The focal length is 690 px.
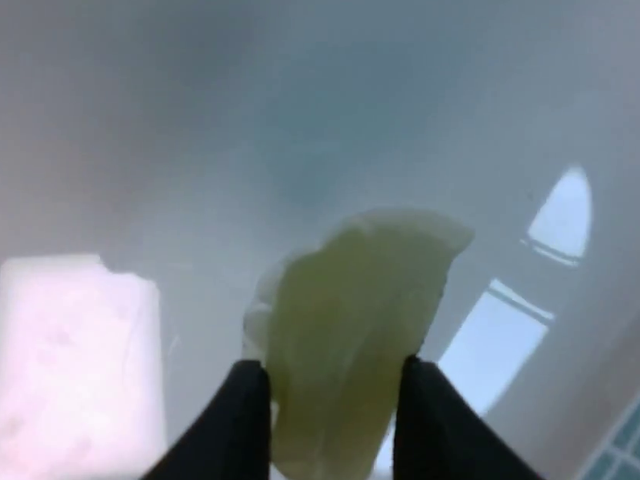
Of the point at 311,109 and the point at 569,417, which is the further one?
the point at 569,417

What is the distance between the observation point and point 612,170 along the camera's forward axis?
18.1 cm

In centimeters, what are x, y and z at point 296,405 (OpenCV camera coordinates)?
(-0.4, 2.8, 11.6)

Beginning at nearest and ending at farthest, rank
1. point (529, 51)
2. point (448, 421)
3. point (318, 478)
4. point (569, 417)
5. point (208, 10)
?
point (448, 421) → point (318, 478) → point (208, 10) → point (529, 51) → point (569, 417)

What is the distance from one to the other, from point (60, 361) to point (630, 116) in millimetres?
151

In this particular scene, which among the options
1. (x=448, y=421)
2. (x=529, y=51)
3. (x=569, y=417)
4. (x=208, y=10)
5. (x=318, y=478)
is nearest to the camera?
(x=448, y=421)

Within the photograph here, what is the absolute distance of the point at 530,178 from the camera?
0.577 feet

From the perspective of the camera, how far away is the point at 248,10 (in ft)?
0.49

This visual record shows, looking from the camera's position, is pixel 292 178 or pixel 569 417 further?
pixel 569 417

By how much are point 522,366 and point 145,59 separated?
0.12 meters

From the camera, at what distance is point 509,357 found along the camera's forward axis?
0.612ft

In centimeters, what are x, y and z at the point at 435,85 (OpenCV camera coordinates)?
(2.7, -3.7, 16.4)

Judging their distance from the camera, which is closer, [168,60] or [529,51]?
[168,60]

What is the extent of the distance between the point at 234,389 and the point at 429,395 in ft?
0.09

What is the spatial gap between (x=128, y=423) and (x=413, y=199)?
8.6cm

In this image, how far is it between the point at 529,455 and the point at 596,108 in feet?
0.31

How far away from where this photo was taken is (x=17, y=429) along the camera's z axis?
15.8cm

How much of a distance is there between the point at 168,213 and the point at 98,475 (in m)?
0.07

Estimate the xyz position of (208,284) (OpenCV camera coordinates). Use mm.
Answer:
(-26, 10, 161)

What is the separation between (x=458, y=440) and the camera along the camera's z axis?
0.287ft

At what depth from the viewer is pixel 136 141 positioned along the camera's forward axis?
0.491ft

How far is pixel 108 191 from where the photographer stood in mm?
151

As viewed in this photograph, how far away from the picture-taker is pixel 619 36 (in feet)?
0.57
